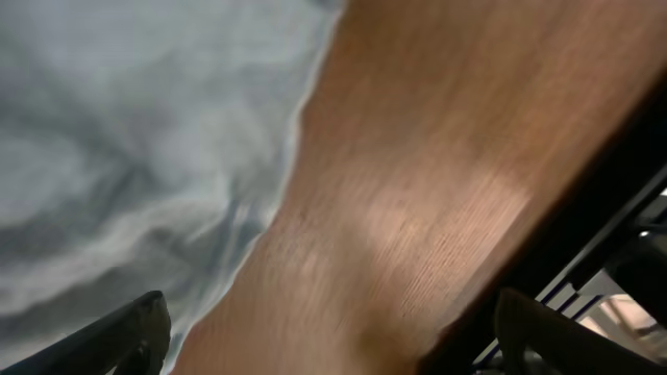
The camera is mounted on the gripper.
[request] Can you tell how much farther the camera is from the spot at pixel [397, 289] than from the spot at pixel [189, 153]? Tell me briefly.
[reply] Just about 7 cm.
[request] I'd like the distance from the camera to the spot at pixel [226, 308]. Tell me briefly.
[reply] Looks like 16 cm.
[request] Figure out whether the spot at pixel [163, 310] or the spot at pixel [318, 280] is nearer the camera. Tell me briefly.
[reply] the spot at pixel [163, 310]
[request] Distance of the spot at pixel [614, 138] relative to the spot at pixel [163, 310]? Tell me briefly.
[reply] They're about 18 cm apart.
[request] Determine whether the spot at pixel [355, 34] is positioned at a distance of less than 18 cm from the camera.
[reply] yes
